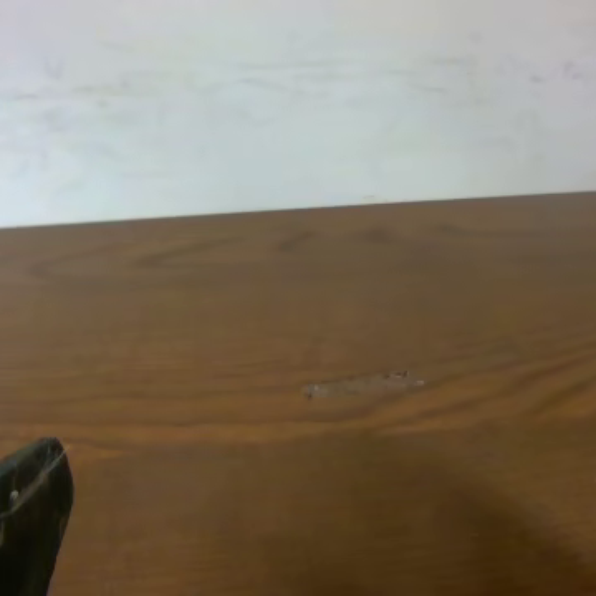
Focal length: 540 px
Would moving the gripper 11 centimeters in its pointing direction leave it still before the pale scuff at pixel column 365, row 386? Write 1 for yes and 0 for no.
1
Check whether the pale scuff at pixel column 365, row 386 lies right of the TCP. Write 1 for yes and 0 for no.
1
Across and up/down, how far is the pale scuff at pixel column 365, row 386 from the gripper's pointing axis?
right 2.2 centimeters and down 13.4 centimeters
